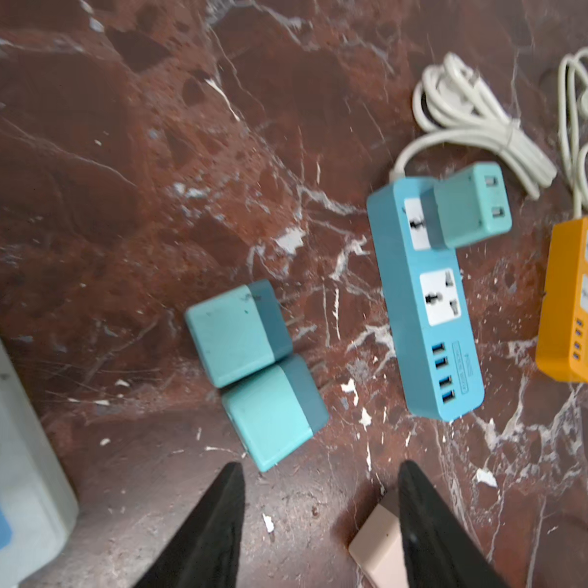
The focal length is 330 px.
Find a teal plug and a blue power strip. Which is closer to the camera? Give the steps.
Teal plug: pixel (468, 203), depth ≈ 20.2 cm
Blue power strip: pixel (429, 321), depth ≈ 22.5 cm
Comparison: 20.2 < 22.5
Answer: teal plug
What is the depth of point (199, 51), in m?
0.203
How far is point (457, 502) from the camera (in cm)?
25.9
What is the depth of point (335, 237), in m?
0.234
